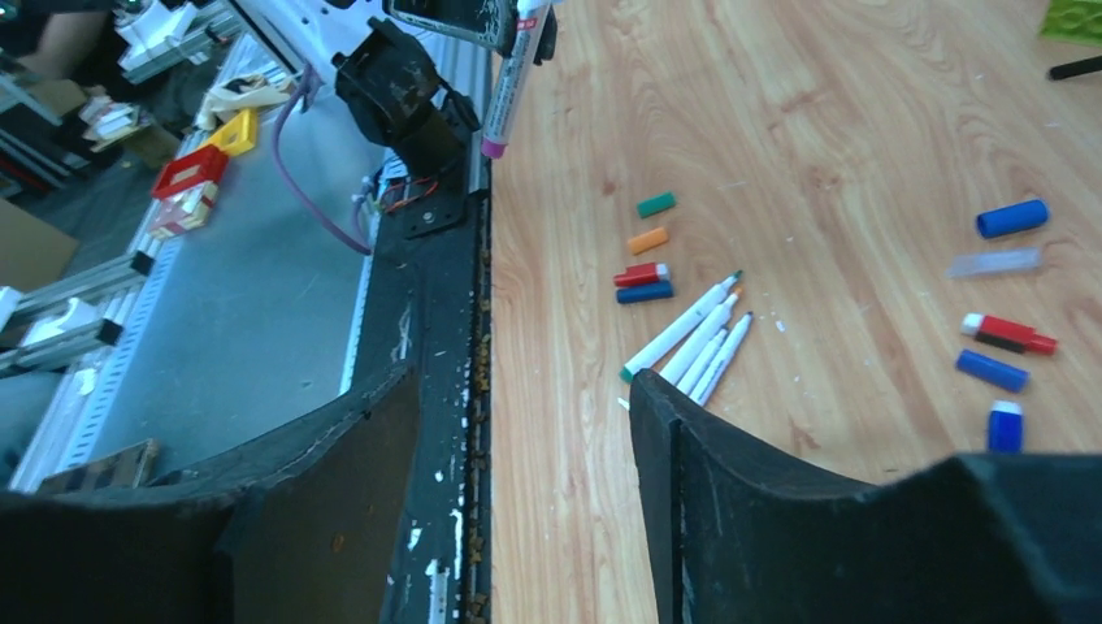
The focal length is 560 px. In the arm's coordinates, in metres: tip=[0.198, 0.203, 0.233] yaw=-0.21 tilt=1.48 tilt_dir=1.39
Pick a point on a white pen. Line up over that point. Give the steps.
White pen: pixel (682, 325)
Spot straight below the gripper: (677, 542)
Gap right in the picture: about 0.023 m
Gap up in the picture: about 0.136 m
Picture right, in the arm's axes = (cos(yaw), sin(yaw)) = (cos(-0.21), sin(-0.21)) = (0.978, -0.208)
Picture up, in the arm's axes = (-sin(yaw), cos(yaw)) = (0.208, 0.978)
Move = gap right * picture right + gap up * picture up = 0.023 * (0.978, -0.208) + 0.136 * (0.208, 0.978) = (0.051, 0.128) m
Goal = tip + move = (0.198, 0.203) + (0.051, 0.128) = (0.249, 0.331) m
Length of the move = sqrt(0.051^2 + 0.128^2) = 0.138 m
Lined up already (within 0.02 m)? 0.138 >= 0.02, so no
